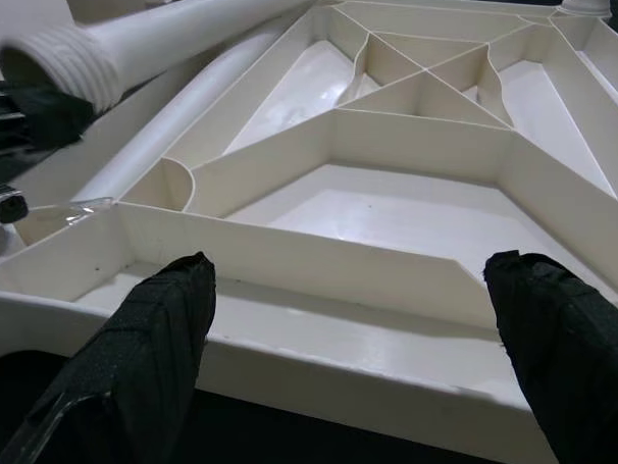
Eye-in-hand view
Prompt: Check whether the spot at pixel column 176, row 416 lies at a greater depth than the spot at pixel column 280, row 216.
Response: no

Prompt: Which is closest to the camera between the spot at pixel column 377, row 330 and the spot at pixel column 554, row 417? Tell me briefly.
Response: Looks like the spot at pixel column 554, row 417.

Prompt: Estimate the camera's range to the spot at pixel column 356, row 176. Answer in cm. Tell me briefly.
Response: Around 23.6 cm.

